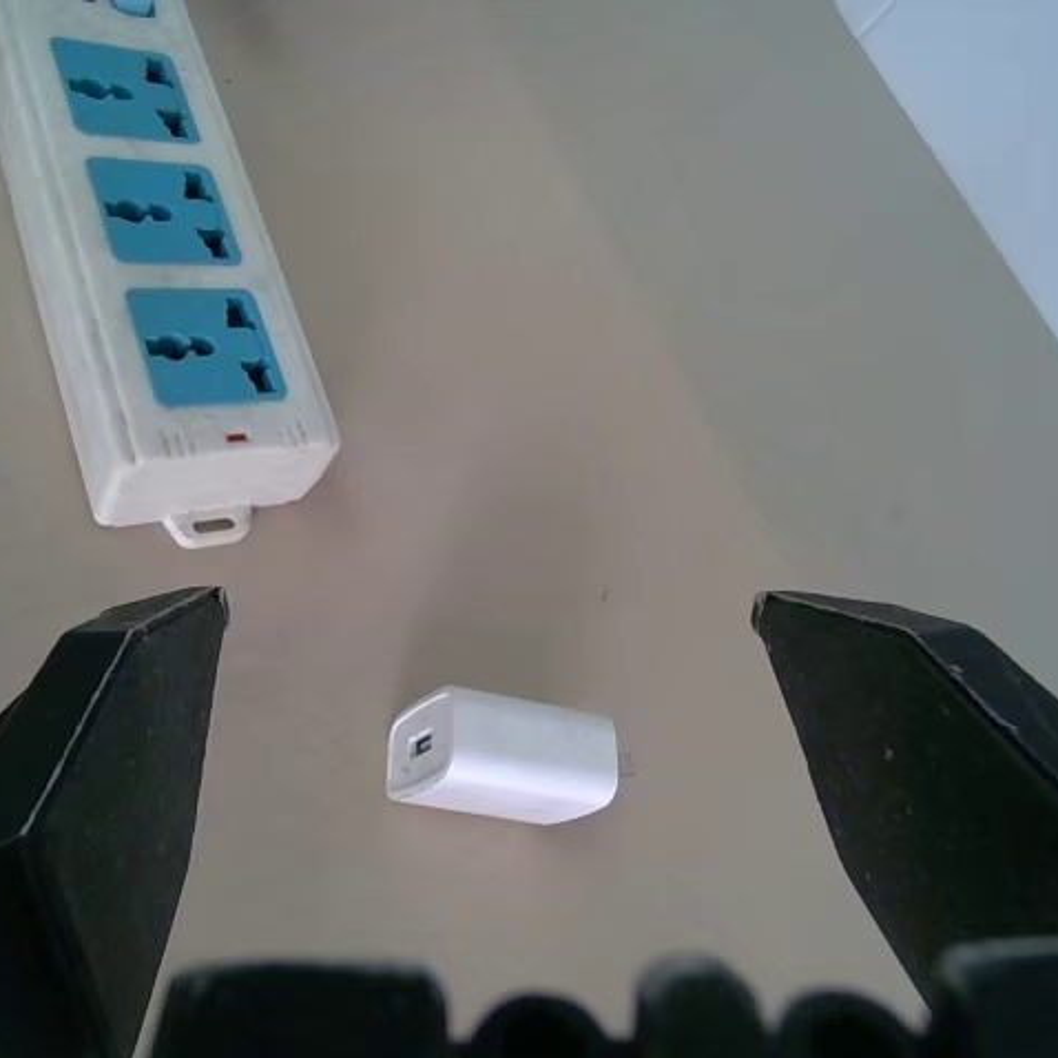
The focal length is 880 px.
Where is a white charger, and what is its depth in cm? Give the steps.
Pixel: (503, 758)
Opposite edges: (388, 737), (617, 776)
Size in the image = sqrt((617 - 388)^2 + (776 - 737)^2) = 232 px
Physical size ≈ 5.9 cm
Distance from the camera = focal length * physical size / size in the image = 880 * 5.9 / 232 = 22.4 cm
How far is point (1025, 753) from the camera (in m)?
0.063
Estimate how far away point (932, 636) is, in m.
0.075
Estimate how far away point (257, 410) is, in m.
0.206
